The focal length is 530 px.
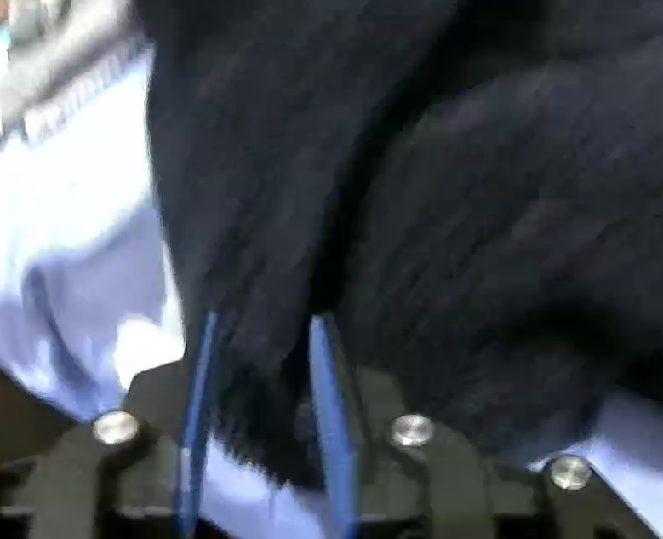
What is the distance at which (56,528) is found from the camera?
55 millimetres

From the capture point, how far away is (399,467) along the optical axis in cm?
7.6

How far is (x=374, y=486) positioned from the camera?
72 millimetres

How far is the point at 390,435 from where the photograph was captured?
0.263 ft

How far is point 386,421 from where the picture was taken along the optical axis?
0.085m

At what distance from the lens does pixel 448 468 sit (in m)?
0.073

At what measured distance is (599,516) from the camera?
65mm
